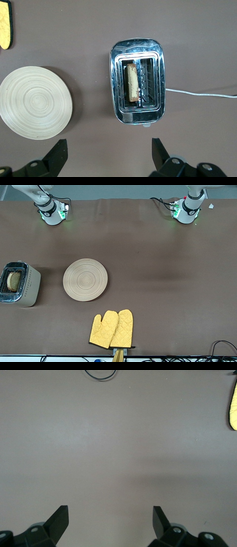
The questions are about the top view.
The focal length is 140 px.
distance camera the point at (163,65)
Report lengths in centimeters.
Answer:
roughly 40.0 centimeters
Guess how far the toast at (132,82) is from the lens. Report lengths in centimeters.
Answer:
roughly 37.3 centimeters
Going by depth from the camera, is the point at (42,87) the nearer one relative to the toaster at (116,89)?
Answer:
nope
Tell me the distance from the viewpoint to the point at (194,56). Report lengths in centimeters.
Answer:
roughly 56.7 centimeters
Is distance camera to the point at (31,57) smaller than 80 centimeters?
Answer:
yep
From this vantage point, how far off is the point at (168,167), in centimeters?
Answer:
roughly 9.8 centimeters
